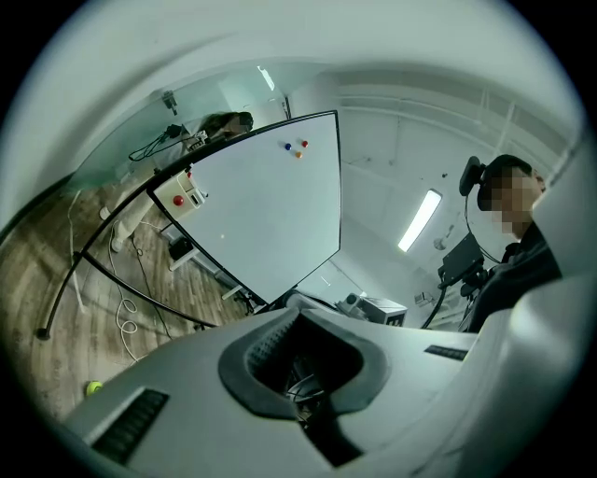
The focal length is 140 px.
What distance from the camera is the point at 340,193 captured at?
94.0 centimetres

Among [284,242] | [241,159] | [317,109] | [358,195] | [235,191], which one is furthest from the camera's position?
[358,195]

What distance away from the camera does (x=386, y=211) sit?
8.924 feet

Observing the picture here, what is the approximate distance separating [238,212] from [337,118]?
2.297 feet

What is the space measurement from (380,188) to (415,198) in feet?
2.398

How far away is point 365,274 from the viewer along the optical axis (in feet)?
10.567

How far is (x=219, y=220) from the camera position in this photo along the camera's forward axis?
551mm

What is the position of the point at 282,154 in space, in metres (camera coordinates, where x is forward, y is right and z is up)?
(0.558, -0.071, 0.370)

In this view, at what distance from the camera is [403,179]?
200.9 cm

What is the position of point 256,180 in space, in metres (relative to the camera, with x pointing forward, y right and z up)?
(0.559, -0.176, 0.248)

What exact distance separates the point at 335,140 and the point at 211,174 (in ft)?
2.122

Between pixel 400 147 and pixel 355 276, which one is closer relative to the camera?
pixel 400 147

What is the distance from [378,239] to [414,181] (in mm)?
1820

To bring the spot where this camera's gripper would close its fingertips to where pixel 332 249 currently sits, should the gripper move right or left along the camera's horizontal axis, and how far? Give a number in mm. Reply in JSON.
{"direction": "right", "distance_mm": 314}

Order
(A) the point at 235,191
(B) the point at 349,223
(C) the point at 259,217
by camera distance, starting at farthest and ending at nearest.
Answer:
(B) the point at 349,223, (C) the point at 259,217, (A) the point at 235,191

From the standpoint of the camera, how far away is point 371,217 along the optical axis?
10.465 ft

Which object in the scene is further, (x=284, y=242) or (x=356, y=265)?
(x=356, y=265)

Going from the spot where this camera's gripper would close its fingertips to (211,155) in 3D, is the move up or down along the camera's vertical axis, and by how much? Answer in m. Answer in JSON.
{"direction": "up", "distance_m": 0.347}

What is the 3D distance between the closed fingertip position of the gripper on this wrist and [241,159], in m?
0.560

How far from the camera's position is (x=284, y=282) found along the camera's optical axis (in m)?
1.121

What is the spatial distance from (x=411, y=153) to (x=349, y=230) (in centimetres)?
240.0

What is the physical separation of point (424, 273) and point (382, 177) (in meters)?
2.452

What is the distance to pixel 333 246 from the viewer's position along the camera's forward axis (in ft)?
4.232

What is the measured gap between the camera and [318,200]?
0.850 m

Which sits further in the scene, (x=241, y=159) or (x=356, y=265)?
(x=356, y=265)

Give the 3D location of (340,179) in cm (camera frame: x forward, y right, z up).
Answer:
(86.1, 27.0, 38.9)

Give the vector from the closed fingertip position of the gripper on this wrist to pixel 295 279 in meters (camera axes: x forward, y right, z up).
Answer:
(1.089, -0.037, -0.299)
